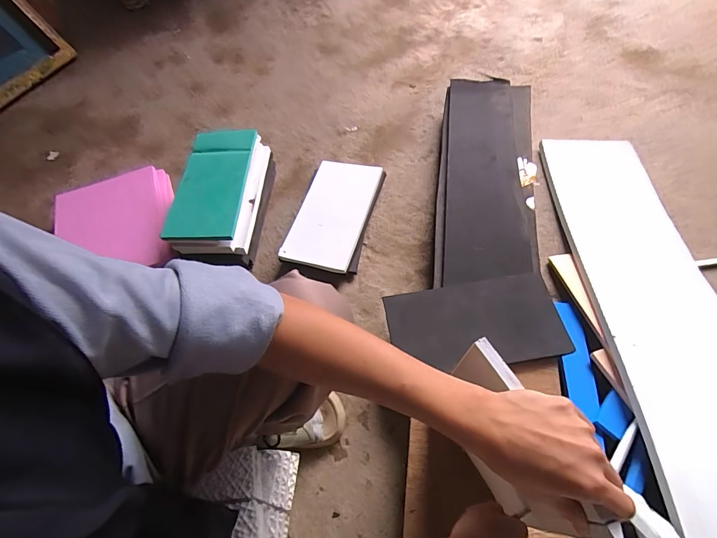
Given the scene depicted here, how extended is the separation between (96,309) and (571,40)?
1393 millimetres

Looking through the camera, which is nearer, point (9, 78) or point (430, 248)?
point (430, 248)

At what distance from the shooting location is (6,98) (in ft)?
3.890

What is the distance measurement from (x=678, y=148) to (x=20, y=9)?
77.48 inches

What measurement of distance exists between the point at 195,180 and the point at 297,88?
483 millimetres

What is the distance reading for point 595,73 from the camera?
3.378ft

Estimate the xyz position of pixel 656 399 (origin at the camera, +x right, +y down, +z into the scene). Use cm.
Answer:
(44.1, 19.4, 54.4)

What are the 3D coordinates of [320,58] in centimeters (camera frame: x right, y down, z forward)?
(-11.9, -66.1, 115.7)

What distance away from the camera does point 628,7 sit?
118.3 centimetres

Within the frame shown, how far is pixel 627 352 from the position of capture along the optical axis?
0.584 meters

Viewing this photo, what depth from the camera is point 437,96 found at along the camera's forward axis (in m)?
1.024

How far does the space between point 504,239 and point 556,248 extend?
5.44 inches

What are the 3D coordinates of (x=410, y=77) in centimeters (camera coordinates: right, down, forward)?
(15.3, -55.9, 107.3)

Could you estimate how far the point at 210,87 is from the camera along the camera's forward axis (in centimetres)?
111.2

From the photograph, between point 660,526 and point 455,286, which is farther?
point 455,286

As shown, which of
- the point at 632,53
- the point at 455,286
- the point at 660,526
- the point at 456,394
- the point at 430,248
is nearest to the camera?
the point at 456,394

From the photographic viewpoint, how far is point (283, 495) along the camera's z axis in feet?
1.790

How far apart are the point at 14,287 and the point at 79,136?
121.2 cm

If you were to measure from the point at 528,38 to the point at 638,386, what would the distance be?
41.18 inches

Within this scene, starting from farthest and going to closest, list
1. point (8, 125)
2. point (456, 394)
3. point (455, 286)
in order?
point (8, 125), point (455, 286), point (456, 394)

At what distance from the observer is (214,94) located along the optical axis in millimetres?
1094

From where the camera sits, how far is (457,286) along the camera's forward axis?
657 millimetres
